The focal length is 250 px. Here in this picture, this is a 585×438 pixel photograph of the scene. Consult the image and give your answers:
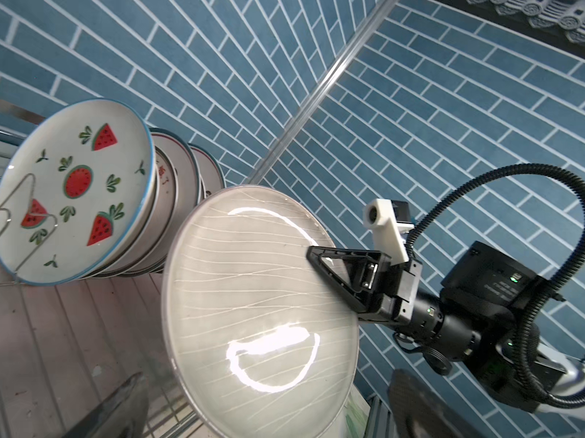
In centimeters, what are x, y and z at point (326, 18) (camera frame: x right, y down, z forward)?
(8.3, -49.2, 70.4)

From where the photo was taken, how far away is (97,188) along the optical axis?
26.0cm

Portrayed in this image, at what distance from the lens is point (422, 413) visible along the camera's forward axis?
6.7cm

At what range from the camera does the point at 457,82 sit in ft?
2.336

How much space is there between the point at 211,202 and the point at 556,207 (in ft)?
2.496

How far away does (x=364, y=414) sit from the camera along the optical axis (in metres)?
0.570

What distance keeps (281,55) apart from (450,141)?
0.489 metres

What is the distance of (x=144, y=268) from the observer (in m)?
0.292

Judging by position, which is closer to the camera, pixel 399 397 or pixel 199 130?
pixel 399 397

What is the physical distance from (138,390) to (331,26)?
87.1 cm

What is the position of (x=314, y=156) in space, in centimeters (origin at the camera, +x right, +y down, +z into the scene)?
(6.8, -18.9, 84.5)

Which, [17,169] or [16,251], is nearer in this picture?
[16,251]

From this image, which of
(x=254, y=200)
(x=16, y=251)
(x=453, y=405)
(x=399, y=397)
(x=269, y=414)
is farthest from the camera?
(x=453, y=405)

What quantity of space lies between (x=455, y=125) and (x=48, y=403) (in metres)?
0.899

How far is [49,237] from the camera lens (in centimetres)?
24.7

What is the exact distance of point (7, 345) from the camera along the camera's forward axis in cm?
19.7

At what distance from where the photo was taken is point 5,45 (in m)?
0.336

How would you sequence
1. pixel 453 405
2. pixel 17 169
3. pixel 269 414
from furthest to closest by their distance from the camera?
1. pixel 453 405
2. pixel 17 169
3. pixel 269 414

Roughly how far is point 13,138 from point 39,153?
0.690 ft

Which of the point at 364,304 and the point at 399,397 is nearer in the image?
the point at 399,397

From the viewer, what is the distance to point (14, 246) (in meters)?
0.245

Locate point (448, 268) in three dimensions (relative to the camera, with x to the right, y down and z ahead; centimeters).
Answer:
(39.4, 12.2, 66.3)

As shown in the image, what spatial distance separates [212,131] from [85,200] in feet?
1.525
